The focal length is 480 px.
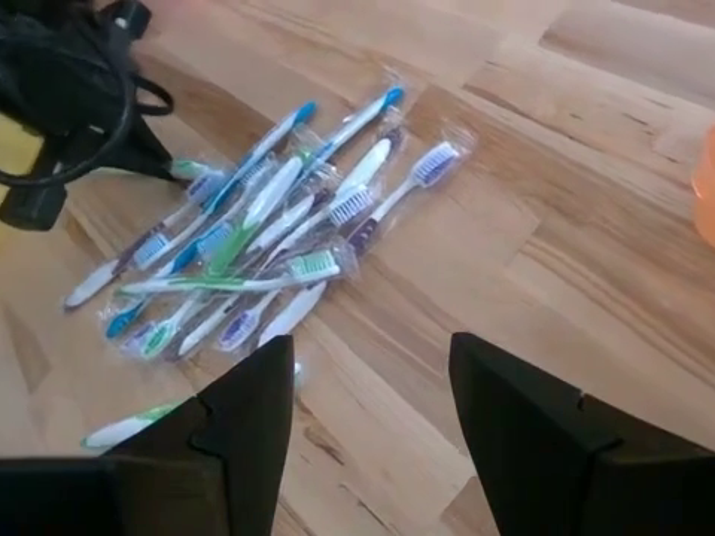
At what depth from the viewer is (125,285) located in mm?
370

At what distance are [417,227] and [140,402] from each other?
230 millimetres

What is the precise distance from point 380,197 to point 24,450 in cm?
33.9

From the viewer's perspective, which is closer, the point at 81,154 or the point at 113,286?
the point at 81,154

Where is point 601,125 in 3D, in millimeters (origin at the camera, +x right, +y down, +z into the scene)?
(137, -80, 278)

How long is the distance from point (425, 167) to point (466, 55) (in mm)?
88

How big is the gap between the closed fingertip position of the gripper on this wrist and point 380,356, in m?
0.176

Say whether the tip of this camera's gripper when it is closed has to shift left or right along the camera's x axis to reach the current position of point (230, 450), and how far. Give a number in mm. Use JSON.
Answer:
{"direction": "left", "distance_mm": 21}

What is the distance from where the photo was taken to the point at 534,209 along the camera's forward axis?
0.907 ft

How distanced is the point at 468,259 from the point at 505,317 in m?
0.040

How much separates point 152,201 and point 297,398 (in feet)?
0.712

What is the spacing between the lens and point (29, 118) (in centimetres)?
29.1

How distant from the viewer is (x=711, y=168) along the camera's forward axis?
189 millimetres

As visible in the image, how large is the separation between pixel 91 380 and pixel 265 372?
1.125 feet

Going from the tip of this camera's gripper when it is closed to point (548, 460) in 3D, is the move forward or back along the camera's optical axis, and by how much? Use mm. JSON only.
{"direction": "back", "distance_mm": 41}

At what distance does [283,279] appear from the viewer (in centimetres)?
31.6

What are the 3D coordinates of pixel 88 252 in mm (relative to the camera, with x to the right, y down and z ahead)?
(-235, -14, 408)

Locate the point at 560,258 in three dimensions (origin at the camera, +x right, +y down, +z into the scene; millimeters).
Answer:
(108, -5, 263)

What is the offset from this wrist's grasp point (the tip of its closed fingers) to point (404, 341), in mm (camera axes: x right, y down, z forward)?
(22, 24, 171)

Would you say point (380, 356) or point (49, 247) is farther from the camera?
point (49, 247)

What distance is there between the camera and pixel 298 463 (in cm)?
28.0

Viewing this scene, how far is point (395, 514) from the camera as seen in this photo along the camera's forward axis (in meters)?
0.253

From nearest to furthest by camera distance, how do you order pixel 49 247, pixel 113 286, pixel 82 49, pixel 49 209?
1. pixel 82 49
2. pixel 49 209
3. pixel 113 286
4. pixel 49 247

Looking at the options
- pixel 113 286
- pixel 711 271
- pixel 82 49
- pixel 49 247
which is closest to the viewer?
pixel 711 271

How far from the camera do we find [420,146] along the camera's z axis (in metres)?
0.317

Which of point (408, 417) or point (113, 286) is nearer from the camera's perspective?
point (408, 417)

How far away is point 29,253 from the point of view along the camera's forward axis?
0.439 metres
